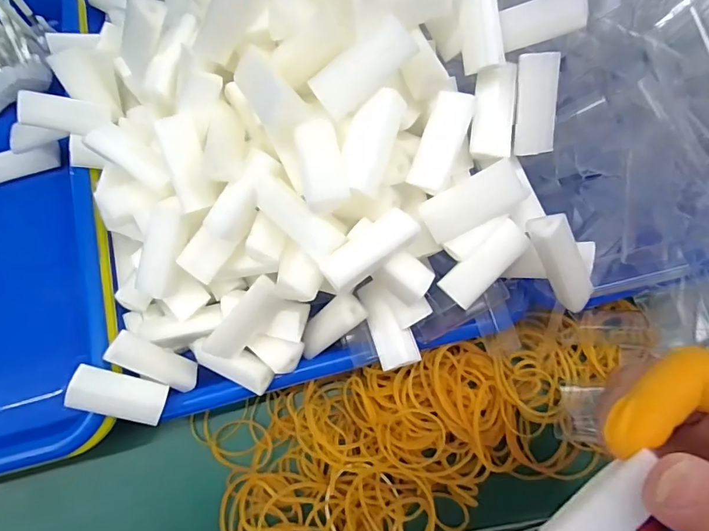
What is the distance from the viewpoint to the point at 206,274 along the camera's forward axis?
228 millimetres

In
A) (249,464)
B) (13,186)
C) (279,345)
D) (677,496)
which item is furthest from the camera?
(13,186)

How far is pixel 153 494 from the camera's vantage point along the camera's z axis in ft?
0.89

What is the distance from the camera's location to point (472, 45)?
0.20 m

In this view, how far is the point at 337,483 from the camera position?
0.820 feet

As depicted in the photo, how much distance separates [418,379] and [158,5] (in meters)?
0.24

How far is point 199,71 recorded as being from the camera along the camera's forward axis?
220 millimetres

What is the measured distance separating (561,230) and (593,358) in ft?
0.37

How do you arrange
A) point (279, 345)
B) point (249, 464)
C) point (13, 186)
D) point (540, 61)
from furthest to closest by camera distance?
point (13, 186) > point (249, 464) > point (279, 345) > point (540, 61)

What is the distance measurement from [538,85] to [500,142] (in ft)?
0.10

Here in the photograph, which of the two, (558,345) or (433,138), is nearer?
(433,138)

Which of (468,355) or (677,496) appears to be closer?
(677,496)

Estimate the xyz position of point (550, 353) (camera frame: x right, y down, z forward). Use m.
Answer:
(0.117, 0.052, 0.276)

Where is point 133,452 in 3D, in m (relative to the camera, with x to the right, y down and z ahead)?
(-0.130, 0.110, 0.269)

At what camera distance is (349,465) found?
0.811ft

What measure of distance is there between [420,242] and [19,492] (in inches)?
10.33

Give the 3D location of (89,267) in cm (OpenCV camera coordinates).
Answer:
(-14.9, 0.1, 25.4)

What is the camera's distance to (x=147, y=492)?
10.63 inches

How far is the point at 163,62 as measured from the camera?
0.23m

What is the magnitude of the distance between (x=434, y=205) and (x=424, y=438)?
0.13 m

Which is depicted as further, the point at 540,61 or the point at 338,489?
the point at 338,489

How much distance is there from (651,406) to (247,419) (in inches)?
8.03

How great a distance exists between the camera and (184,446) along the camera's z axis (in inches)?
10.86
